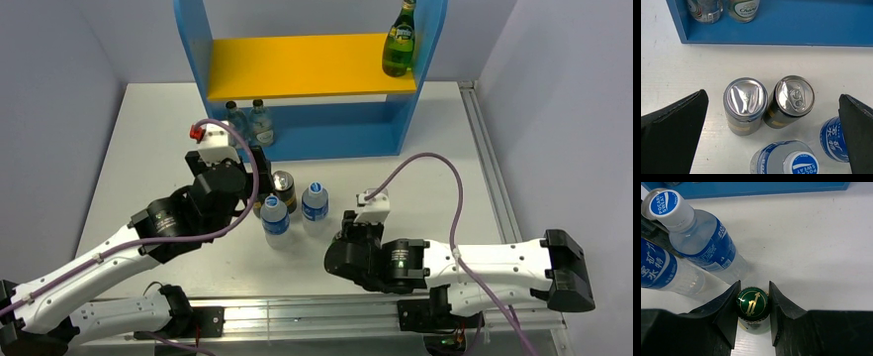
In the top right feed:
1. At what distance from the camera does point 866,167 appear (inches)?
3.9in
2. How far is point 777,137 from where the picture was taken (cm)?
42.7cm
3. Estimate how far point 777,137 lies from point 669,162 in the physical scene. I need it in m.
0.333m
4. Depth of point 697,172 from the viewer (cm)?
39.6cm
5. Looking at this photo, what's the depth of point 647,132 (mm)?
91mm
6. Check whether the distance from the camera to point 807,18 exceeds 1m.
No
